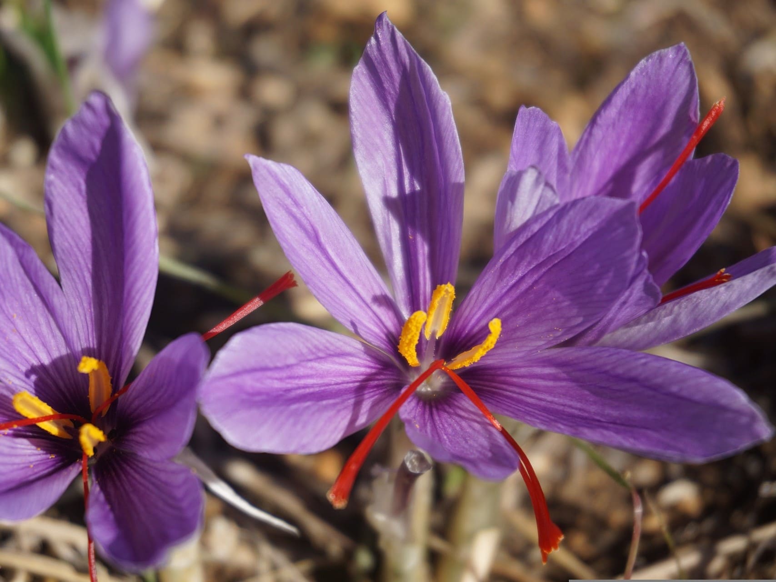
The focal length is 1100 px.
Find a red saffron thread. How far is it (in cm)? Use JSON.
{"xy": [525, 472], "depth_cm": 13.3}
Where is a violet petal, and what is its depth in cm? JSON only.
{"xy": [408, 164], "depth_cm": 14.0}
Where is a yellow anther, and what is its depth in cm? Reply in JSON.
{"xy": [39, 410], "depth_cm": 12.9}
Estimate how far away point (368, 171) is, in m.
0.139
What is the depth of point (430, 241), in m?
0.143
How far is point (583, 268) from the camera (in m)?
0.127
